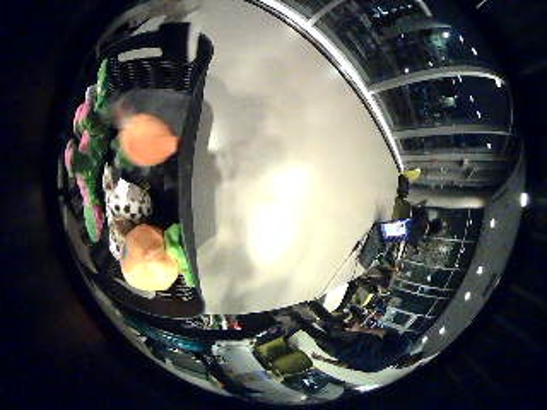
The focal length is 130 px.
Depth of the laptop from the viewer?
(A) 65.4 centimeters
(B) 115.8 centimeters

A

